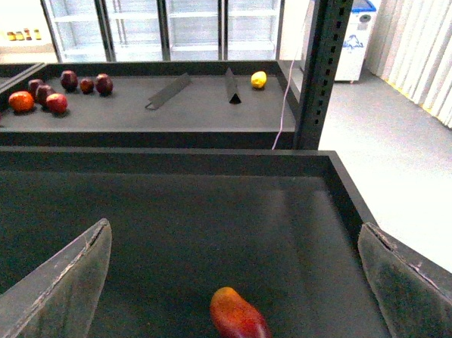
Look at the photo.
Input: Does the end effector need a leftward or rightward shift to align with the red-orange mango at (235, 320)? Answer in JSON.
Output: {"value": "right"}
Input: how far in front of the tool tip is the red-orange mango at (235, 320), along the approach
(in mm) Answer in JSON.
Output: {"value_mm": 192}
